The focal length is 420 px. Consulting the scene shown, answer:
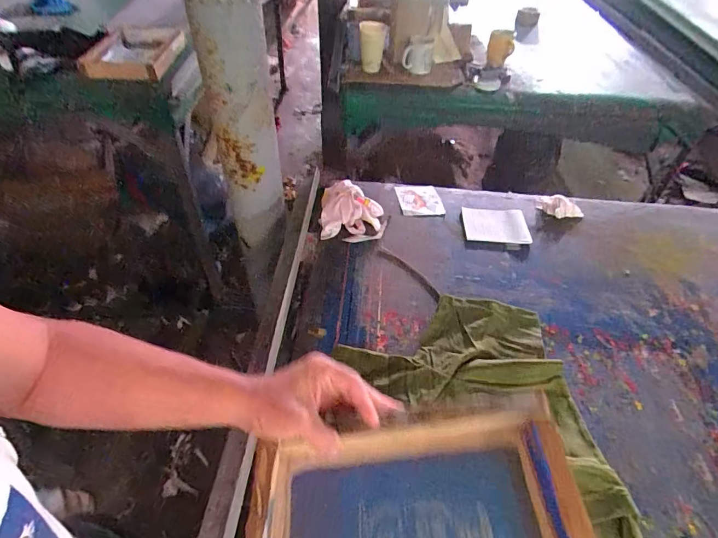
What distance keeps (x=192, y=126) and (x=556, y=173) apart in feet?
6.357

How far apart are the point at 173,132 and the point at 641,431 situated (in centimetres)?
138.7

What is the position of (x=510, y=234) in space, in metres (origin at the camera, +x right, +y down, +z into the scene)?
(0.289, -0.066, 0.806)

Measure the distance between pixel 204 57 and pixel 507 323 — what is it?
670 mm

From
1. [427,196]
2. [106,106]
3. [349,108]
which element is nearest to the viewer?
[427,196]

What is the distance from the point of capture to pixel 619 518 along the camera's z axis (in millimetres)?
472

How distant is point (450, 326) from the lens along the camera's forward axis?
0.654 m

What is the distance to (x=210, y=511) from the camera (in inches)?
19.50

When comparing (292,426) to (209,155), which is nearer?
(292,426)

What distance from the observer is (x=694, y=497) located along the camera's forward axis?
49.8cm

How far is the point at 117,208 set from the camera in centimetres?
154.0

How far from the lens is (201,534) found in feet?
1.578

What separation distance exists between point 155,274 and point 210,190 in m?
0.470

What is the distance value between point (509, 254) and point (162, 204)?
4.145 ft

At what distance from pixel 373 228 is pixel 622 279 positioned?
1.487 feet

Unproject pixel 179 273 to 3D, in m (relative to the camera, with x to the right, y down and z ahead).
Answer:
(-0.731, 0.017, 1.720)

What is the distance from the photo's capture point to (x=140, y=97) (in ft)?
4.140

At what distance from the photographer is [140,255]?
1662mm

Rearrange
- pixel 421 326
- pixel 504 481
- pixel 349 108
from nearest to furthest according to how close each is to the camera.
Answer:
pixel 504 481 → pixel 421 326 → pixel 349 108

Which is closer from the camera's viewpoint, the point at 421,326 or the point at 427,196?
the point at 421,326

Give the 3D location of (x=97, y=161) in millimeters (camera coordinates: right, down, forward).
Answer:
(-870, -358, 1409)

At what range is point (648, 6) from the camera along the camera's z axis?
148.7cm

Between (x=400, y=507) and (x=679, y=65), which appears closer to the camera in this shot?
(x=400, y=507)
